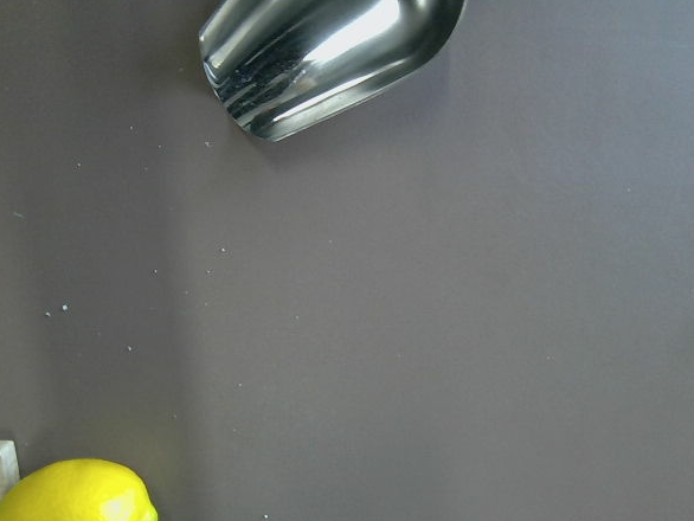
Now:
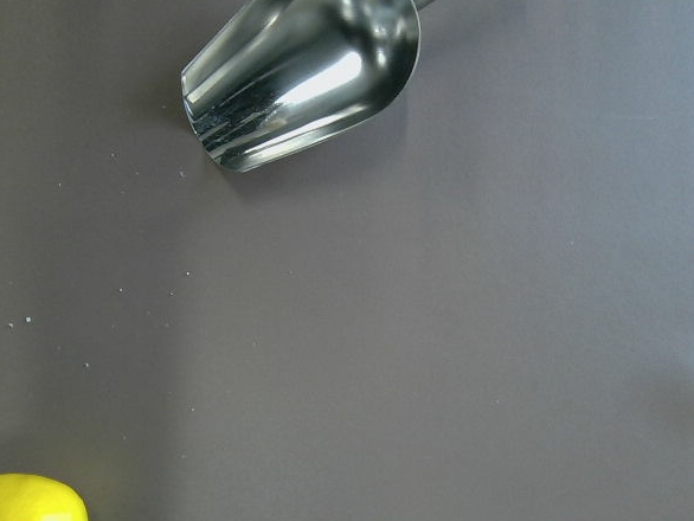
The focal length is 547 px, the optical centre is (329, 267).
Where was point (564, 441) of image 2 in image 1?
[617, 393]
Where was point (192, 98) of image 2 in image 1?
[214, 61]
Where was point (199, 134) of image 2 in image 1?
[223, 99]
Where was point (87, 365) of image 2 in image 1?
[130, 348]
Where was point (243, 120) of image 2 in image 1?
[271, 81]
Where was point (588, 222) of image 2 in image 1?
[647, 166]
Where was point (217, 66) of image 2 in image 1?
[238, 21]
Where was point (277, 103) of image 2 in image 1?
[307, 60]
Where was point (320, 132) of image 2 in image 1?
[355, 90]
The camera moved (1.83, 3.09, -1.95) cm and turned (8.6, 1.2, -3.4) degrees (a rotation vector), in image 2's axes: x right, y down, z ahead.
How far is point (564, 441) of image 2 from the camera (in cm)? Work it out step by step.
Same point in image 1: (617, 393)
Lens distortion: small
With the camera's turn undone = (617, 393) rotated by (-8.6, -1.2, 3.4) degrees = (606, 499)
Shift in y = 499 - 441 = 58 px
Pixels from centre = 499 - 267 = 232 px
Depth = (focal length * move down - pixels from centre * move ahead) / shift = (547 * 3.09 - 232 * (-1.95)) / 58 = (1690.23 - (-452.4)) / 58 = 2142.63 / 58 = 36.9 cm
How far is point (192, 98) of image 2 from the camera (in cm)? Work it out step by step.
Same point in image 1: (214, 61)
Lens distortion: small
With the camera's turn undone = (214, 61) rotated by (-8.6, -1.2, 3.4) degrees = (217, 143)
Shift in y = 143 - 98 = 45 px
Pixels from centre = 143 - 267 = -124 px
Depth = (focal length * move down - pixels from centre * move ahead) / shift = (547 * 3.09 - (-124) * (-1.95)) / 45 = (1690.23 - 241.8) / 45 = 1448.43 / 45 = 32.2 cm
